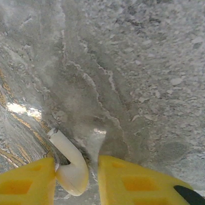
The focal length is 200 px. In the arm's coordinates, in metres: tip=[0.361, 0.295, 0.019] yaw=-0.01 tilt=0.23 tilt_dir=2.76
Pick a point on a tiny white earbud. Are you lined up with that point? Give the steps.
Tiny white earbud: pixel (73, 174)
Going straight down, the gripper lands at: (76, 165)
Offset right in the picture ≈ -0.001 m
Offset up in the picture ≈ -0.002 m
Picture right, in the arm's axes = (cos(yaw), sin(yaw)) = (cos(-0.01), sin(-0.01)) = (1.000, -0.010)
Picture up, in the arm's axes = (-sin(yaw), cos(yaw)) = (0.010, 1.000)
Move = offset right * picture right + offset up * picture up = -0.001 * (1.000, -0.010) + (-0.002) * (0.010, 1.000) = (-0.001, -0.002) m
Target = tip + move = (0.361, 0.295) + (-0.001, -0.002) = (0.360, 0.293) m
Distance to move = sqrt((-0.001)^2 + (-0.002)^2) = 0.002 m
Lined up (within 0.02 m)? 0.002 < 0.02, so yes
